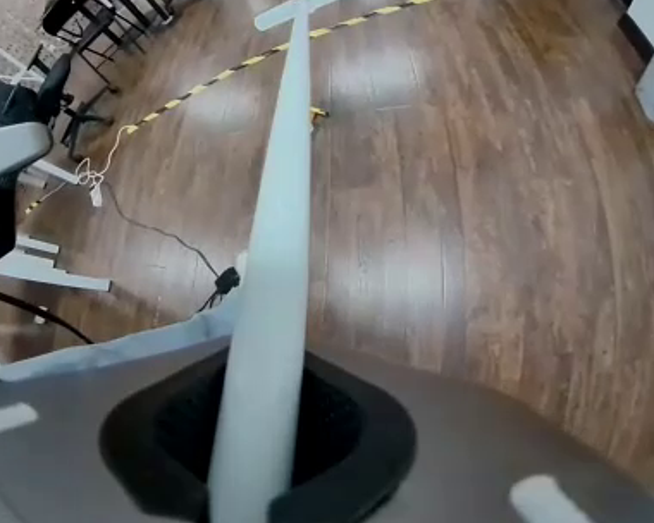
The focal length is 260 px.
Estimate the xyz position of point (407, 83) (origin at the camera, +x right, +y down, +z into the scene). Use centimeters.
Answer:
(32.8, -64.0, 82.7)

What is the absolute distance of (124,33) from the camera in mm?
1465

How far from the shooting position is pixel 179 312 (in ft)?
2.971

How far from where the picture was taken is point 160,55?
4.023 feet

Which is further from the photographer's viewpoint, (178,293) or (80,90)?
(80,90)

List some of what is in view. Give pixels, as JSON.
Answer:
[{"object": "white broom handle", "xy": [286, 166]}]

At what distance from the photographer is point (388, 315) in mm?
760

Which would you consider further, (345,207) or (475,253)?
(345,207)

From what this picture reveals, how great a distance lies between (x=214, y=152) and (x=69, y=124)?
60.05 inches

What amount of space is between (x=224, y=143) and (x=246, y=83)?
34.5 centimetres

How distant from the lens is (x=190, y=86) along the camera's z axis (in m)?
1.082

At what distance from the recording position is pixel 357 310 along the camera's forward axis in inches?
30.72

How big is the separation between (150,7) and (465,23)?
10.126ft

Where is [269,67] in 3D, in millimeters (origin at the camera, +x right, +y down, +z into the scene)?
(-239, -901, 977)

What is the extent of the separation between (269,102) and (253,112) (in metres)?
0.082

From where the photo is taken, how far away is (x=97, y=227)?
109.4cm

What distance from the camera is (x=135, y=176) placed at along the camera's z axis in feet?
3.525

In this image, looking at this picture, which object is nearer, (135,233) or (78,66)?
(135,233)
